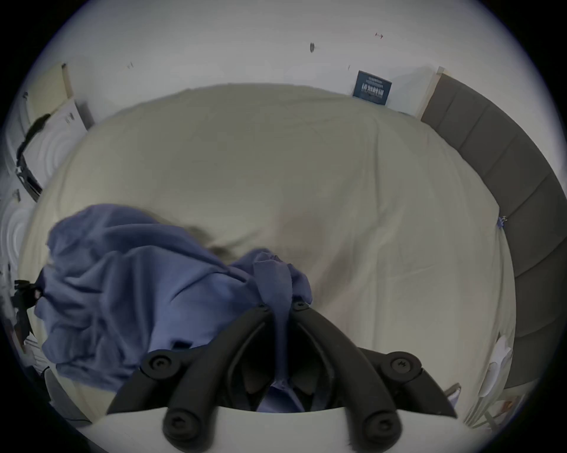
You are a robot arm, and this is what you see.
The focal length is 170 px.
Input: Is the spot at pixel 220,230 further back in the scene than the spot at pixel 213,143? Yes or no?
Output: no
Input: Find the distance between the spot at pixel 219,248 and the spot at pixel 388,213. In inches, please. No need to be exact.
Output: 8
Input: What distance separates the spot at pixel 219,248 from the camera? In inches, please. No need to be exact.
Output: 6
